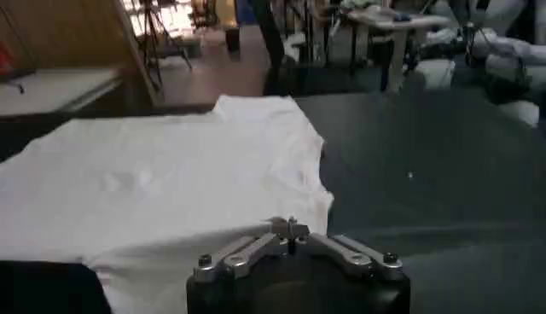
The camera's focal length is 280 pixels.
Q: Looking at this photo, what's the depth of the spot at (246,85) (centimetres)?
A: 351.0 centimetres
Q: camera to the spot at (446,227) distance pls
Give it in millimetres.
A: 322 millimetres
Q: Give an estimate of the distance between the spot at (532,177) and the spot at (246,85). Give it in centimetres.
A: 335.2 centimetres
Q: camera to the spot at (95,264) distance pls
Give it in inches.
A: 11.8 inches
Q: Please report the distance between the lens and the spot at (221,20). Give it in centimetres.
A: 549.0 centimetres
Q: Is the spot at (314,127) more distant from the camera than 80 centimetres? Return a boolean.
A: false
